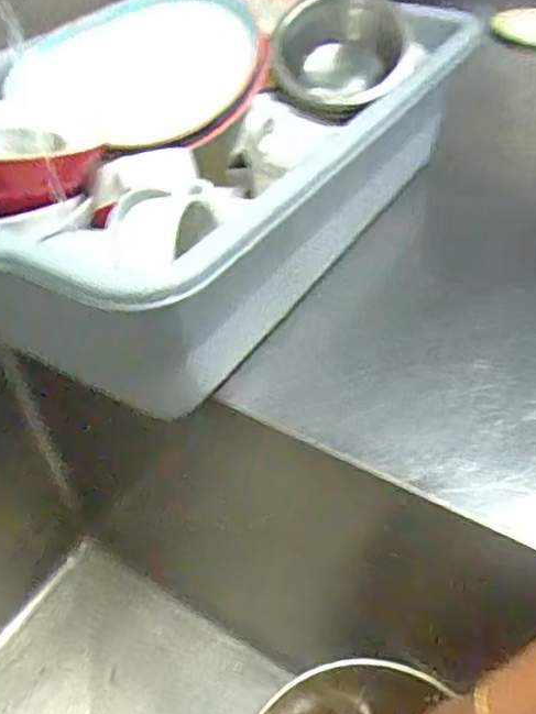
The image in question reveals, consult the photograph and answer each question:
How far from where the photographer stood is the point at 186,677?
871 mm

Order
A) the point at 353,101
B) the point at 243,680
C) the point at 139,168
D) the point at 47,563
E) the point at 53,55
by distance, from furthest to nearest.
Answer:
the point at 47,563 → the point at 243,680 → the point at 53,55 → the point at 353,101 → the point at 139,168

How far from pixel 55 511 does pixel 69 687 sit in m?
0.245

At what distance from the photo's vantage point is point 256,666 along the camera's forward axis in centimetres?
85.9

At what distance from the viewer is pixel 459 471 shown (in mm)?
480

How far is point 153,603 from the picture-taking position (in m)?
0.935

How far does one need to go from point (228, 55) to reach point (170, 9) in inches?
2.83

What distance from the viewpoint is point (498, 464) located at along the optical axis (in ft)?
1.587

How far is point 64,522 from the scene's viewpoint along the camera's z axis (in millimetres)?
969

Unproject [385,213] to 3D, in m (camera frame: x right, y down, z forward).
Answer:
(0.130, -0.158, 0.701)

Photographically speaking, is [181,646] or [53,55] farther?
[181,646]

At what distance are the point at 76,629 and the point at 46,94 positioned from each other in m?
0.731

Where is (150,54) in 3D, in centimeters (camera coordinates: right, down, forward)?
(-12.8, -32.9, 68.9)

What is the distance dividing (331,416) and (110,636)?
608mm

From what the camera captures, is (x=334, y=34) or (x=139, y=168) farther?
(x=334, y=34)

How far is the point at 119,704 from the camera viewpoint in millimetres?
866

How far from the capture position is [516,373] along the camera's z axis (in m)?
0.548

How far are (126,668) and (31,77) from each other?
0.779 m

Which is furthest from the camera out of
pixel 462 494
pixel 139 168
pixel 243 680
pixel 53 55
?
pixel 243 680

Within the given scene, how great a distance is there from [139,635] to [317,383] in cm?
57.7

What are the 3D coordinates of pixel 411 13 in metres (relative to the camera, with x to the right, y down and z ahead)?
(0.166, -0.399, 0.735)

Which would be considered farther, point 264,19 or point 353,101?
point 264,19

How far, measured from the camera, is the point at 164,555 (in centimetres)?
89.6
